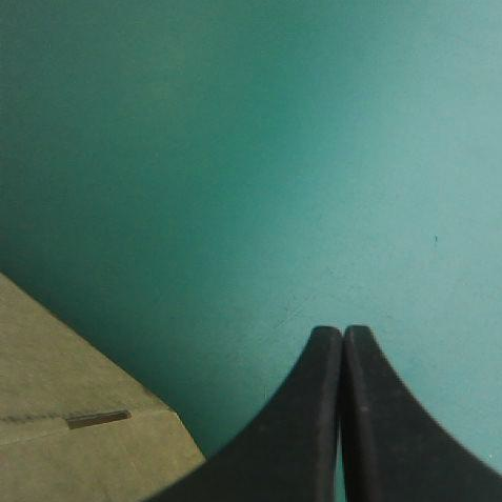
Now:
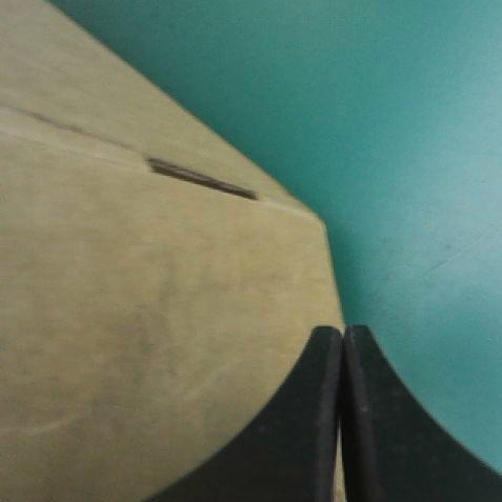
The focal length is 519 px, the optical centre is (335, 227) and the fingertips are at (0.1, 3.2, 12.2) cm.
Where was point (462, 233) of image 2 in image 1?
[296, 297]
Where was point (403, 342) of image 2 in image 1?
[255, 389]
